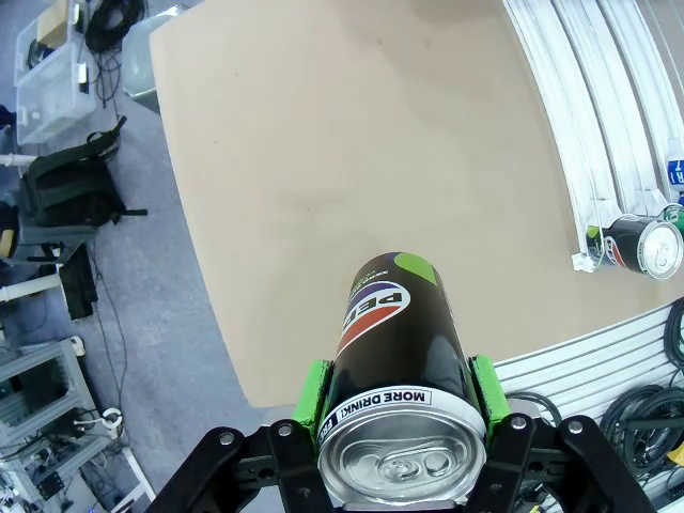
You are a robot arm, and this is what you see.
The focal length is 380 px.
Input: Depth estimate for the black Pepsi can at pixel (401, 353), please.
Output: 4.7 in
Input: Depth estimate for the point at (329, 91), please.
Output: 17.2 in
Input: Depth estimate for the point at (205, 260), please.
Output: 20.0 in
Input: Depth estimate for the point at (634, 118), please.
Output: 14.6 in
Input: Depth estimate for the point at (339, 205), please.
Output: 18.3 in
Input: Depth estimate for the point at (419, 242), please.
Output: 18.0 in
